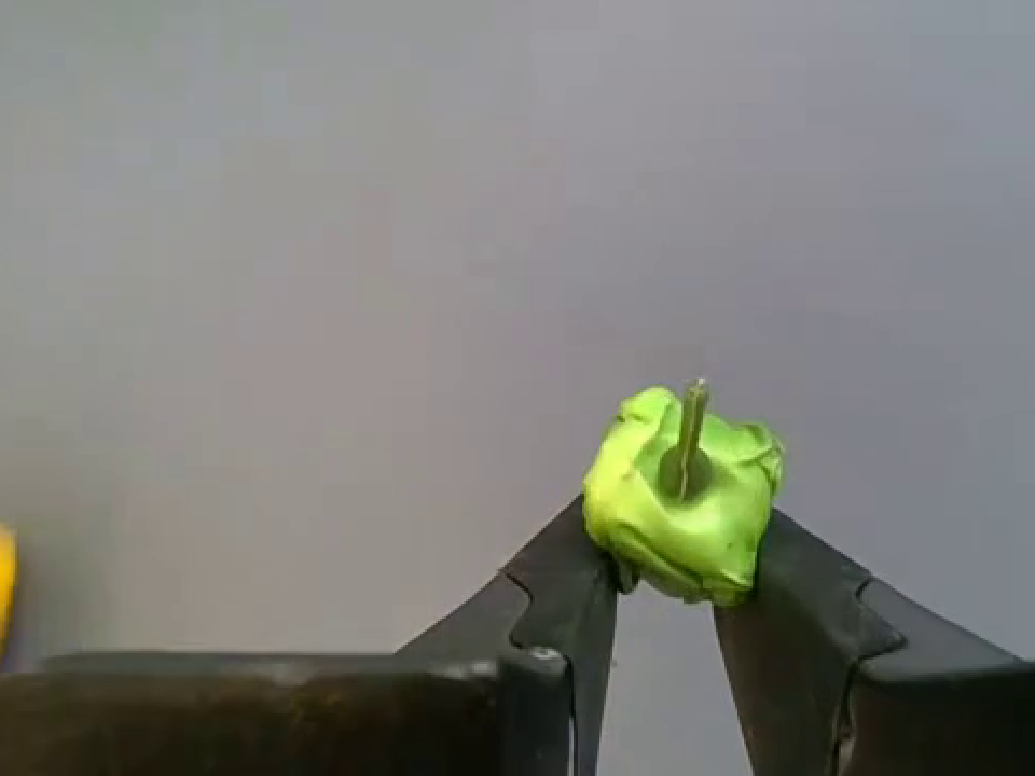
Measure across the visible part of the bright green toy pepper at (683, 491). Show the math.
True span ≈ 2.2 cm
Endpoints: (592, 467), (769, 514)
Span in the image = sqrt((769 - 592)^2 + (514 - 467)^2) = 183 px
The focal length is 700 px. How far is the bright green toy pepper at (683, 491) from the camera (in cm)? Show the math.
Distance = focal length * true span / span in the image = 700 * 2.2 / 183 = 8.4 cm
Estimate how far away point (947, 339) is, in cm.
17.1
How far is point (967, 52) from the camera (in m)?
0.155
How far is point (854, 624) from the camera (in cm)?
6.4
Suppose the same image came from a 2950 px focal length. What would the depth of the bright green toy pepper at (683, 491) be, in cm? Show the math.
Distance = focal length * true span / span in the image = 2950 * 2.2 / 183 = 35.5 cm
